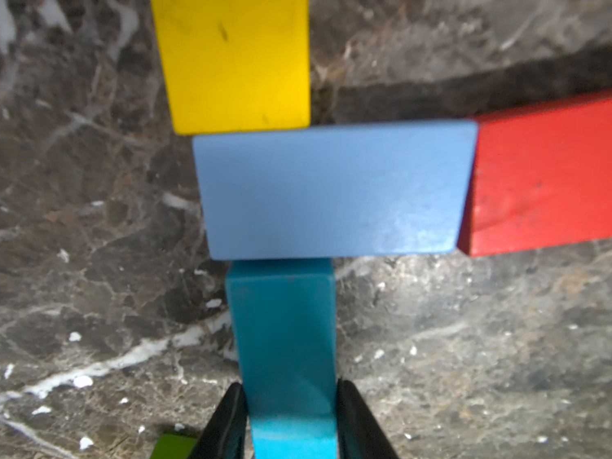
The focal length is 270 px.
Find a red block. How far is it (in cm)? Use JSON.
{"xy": [580, 177], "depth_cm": 5.7}
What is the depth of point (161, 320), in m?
0.09
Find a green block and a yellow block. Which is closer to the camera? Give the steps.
Green block: at (170, 457), depth ≈ 10.7 cm
Yellow block: at (238, 63), depth ≈ 5.3 cm
Compare the depths: 5.3 < 10.7
Closer to the camera: yellow block
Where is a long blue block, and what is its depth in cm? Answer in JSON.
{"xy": [284, 338], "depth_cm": 7.7}
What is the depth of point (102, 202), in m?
0.08
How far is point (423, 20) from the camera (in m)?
0.06
